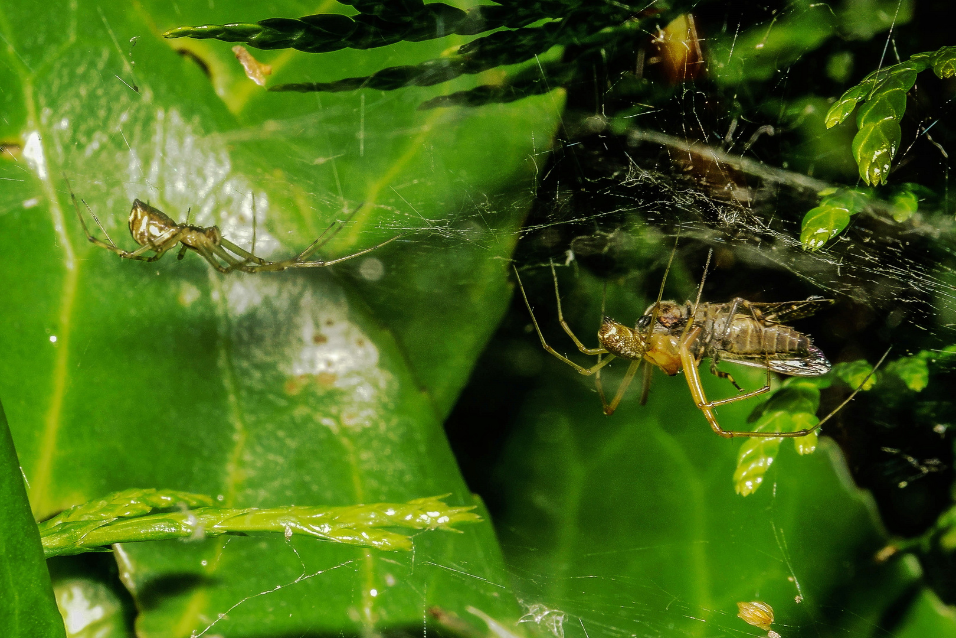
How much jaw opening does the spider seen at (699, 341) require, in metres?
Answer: 0.008 m.
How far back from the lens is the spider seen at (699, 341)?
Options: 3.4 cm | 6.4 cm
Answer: 3.4 cm
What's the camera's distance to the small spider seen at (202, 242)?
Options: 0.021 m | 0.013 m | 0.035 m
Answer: 0.035 m
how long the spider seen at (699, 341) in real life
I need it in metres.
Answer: 0.017 m.
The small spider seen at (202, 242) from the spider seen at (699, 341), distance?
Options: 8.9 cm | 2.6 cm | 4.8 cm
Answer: 2.6 cm
